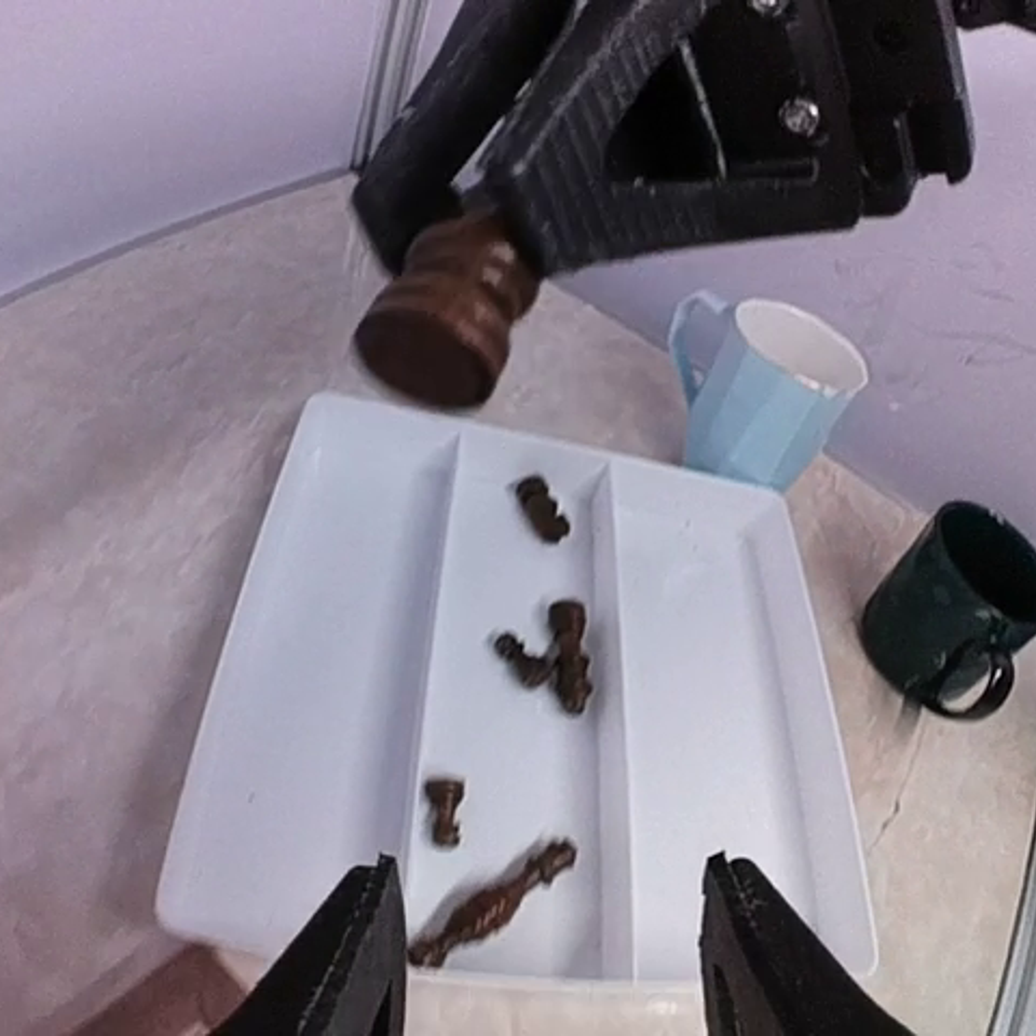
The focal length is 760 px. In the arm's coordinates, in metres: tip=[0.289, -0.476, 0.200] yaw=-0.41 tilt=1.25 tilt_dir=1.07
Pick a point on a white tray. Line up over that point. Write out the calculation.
White tray: pixel (359, 685)
Where the gripper would land: (408, 1033)
Error right in the image ≈ -0.031 m
Error up in the image ≈ 0.141 m
Image right, in the arm's axes = (cos(yaw), sin(yaw)) = (cos(-0.41), sin(-0.41)) = (0.917, -0.399)
Image up, in the arm's axes = (-sin(yaw), cos(yaw)) = (0.399, 0.917)
Move = error right · image right + error up · image up = -0.031 · (0.917, -0.399) + 0.141 · (0.399, 0.917) = (0.028, 0.142) m
New position = tip + move = (0.289, -0.476) + (0.028, 0.142) = (0.317, -0.334) m
Distance to move = √(0.028² + 0.142²) = 0.145 m
Lined up before moving (within 0.02 m)? 0.145 ≥ 0.02, so no
